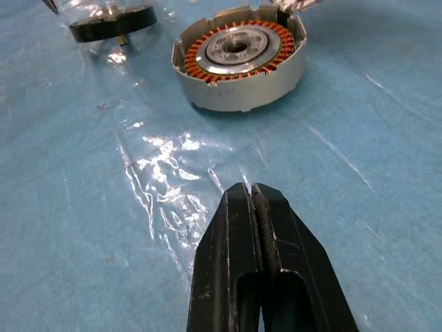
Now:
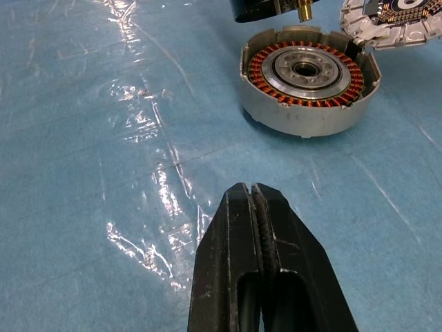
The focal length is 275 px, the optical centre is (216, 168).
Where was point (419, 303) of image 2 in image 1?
[374, 245]
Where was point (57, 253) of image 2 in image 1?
[30, 266]
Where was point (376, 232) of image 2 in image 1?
[325, 185]
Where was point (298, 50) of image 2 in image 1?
[230, 31]
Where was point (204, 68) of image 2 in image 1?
[154, 72]
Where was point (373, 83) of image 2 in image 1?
[300, 42]
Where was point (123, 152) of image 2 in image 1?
[84, 164]
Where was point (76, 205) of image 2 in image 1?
[45, 220]
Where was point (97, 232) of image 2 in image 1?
[64, 240]
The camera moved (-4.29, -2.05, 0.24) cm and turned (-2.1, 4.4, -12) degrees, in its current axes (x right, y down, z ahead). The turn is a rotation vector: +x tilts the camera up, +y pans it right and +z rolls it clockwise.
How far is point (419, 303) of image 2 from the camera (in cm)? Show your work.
Match in image 1: (374, 245)
Lens distortion: small
Without the rotation = (374, 245) rotated by (2.1, -4.4, 12) degrees = (328, 259)
Parallax in x = 328 − 419 = -91 px
Pixels from centre = 328 − 216 = 112 px
Depth = (focal length × move right − pixels from centre × move ahead) / parallax = (275 × (-4.29) − 112 × 0.24) / (-91) = (-1179.75 − 26.88) / (-91) = -1206.63 / (-91) = 13.3 cm
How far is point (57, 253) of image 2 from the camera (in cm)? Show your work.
Match in image 1: (30, 266)
Lens distortion: small
Without the rotation = (30, 266) rotated by (2.1, -4.4, 12) degrees = (-17, 215)
Parallax in x = -17 − 57 = -74 px
Pixels from centre = -17 − 216 = -233 px
Depth = (focal length × move right − pixels from centre × move ahead) / parallax = (275 × (-4.29) − (-233) × 0.24) / (-74) = (-1179.75 − (-55.92)) / (-74) = -1123.83 / (-74) = 15.2 cm
